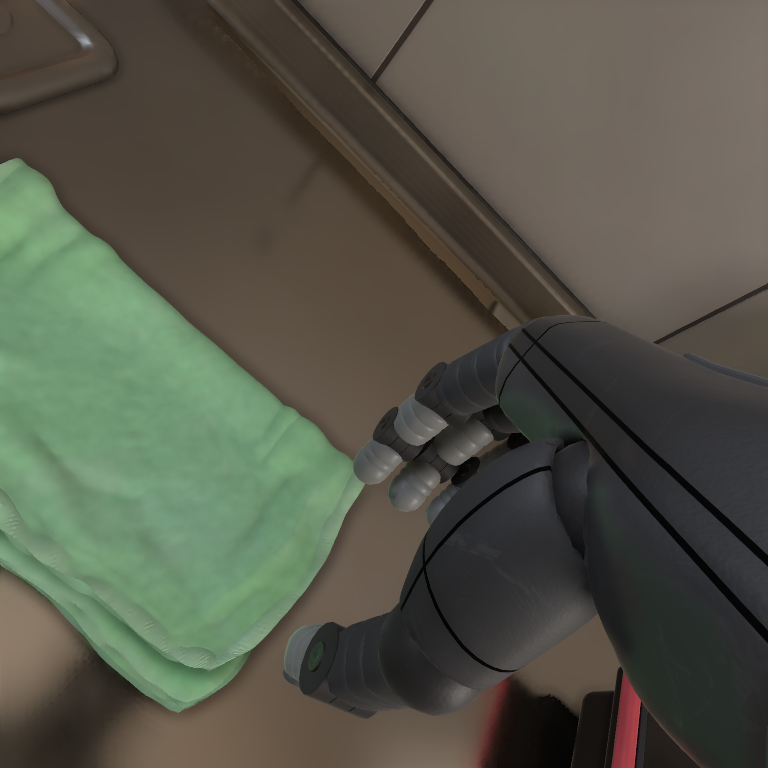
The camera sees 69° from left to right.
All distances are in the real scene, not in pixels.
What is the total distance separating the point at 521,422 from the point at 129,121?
1.008ft

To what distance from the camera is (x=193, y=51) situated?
1.197 ft

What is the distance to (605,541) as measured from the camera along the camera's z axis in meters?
0.06

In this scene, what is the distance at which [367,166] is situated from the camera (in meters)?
0.43

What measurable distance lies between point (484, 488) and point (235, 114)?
35.8 centimetres

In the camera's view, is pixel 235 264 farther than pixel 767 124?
No

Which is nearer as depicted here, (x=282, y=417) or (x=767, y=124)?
(x=282, y=417)

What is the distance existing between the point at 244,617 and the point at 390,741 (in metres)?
0.09

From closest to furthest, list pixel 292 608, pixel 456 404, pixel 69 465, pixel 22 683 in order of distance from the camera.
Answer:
1. pixel 456 404
2. pixel 22 683
3. pixel 69 465
4. pixel 292 608

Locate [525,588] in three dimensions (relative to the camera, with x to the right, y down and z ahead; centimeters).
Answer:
(1.9, 2.7, 7.4)

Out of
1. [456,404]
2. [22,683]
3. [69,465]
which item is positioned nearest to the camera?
[456,404]

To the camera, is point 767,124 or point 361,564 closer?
point 361,564

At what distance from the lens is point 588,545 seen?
0.07 metres

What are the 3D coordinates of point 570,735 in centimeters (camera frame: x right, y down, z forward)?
(10.2, 19.3, 30.7)

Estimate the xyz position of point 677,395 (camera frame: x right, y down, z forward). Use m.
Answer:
(0.036, 0.001, 0.068)

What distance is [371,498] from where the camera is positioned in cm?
29.6

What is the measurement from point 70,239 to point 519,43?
0.977ft

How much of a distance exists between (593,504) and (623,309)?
1.378 feet

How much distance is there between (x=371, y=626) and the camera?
0.10m

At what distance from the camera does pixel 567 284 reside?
0.45 metres

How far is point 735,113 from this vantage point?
33.9cm

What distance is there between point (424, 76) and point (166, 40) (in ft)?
0.56

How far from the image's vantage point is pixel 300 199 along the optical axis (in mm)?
365
